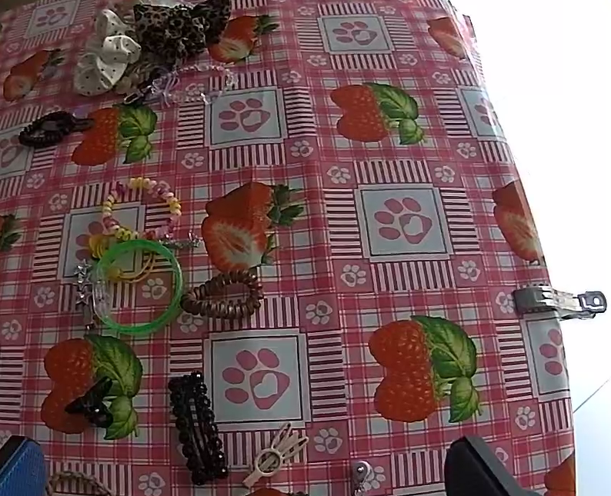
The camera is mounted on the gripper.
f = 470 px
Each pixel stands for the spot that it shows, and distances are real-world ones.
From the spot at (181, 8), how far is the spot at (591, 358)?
Best guess: 108.7 cm.
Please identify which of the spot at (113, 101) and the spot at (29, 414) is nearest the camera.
That's the spot at (29, 414).
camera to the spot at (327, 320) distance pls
Around 35.3 cm.
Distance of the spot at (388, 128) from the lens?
The camera is 43.9 cm from the spot at (388, 128).
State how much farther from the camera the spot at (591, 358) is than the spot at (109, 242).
Around 59.0 cm, I think.
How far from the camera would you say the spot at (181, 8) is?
Estimated at 48.2 cm.
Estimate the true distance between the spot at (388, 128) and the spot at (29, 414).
My estimate is 40.5 cm.
